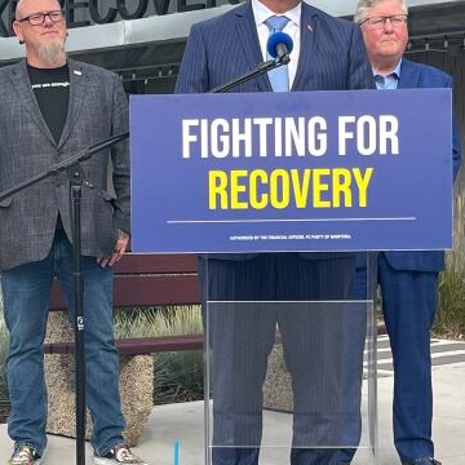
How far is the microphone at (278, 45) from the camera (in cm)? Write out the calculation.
Edges: (280, 31), (280, 62)
Real span parallel to the image plane ~ 8.8 cm
Apparent span = 62 - 31 = 31 px
Focal length ~ 1350 px
Depth = focal length * real span / apparent span = 1350 * 8.8 / 31 = 383.2 cm
